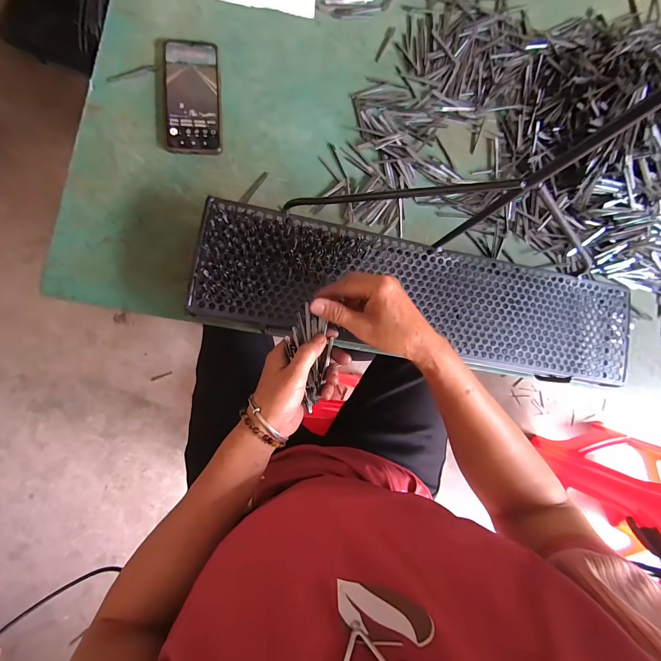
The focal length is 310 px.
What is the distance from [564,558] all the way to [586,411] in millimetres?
1290

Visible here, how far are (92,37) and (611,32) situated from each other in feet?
2.76

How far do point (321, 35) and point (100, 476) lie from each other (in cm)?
125.3

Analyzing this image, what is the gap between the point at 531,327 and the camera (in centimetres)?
42.5

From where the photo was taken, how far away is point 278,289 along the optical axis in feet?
1.24

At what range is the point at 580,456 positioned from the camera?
99.8 centimetres

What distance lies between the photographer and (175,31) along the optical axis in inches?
17.74

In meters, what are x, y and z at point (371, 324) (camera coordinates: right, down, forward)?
(0.040, -0.005, 0.300)

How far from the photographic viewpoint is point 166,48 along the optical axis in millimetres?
444

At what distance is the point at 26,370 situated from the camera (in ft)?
3.08

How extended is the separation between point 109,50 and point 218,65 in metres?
0.15

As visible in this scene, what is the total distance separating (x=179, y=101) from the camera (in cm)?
44.0

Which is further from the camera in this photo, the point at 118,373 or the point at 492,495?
the point at 118,373

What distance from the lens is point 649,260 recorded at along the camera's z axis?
0.54m

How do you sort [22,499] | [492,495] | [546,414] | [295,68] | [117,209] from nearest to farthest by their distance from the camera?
[492,495] → [117,209] → [295,68] → [22,499] → [546,414]

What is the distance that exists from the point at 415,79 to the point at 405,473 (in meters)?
0.61

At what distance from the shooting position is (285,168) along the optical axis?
1.517 feet

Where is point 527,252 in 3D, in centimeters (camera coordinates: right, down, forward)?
(32.6, -12.8, 51.2)

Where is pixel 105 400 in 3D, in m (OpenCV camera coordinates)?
(-0.701, 0.217, 0.954)

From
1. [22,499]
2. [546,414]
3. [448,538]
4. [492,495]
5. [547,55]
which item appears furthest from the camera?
[546,414]

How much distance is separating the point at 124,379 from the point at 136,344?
114 mm

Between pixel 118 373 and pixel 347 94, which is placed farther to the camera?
pixel 118 373

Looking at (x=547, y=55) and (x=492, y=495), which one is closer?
(x=492, y=495)
